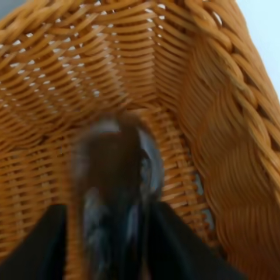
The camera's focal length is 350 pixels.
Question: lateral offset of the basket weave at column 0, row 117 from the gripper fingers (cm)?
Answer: 5.9 centimetres to the left.

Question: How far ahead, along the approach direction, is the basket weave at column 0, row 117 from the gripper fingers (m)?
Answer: ~0.107 metres.

